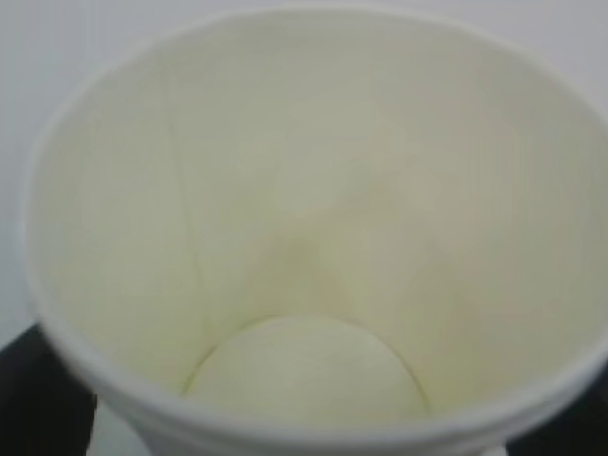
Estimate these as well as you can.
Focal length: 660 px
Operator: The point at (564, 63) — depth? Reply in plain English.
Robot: The distance between the lens and the point at (564, 63) is 0.231 m.
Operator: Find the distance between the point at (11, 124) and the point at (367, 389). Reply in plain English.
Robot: The distance from the point at (11, 124) to the point at (367, 389) is 0.131 m.
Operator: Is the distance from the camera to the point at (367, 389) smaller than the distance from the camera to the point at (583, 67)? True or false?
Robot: True.
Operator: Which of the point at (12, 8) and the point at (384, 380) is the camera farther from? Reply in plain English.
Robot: Measured from the camera, the farther of the point at (12, 8) and the point at (384, 380) is the point at (12, 8).
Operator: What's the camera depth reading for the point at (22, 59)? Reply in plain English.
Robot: The range from the camera to the point at (22, 59) is 0.218 m.
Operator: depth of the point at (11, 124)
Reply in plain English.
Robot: The distance between the camera and the point at (11, 124) comes out to 0.197 m.
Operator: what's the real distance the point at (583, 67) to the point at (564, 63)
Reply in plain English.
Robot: The real-world distance between the point at (583, 67) and the point at (564, 63) is approximately 0.006 m.
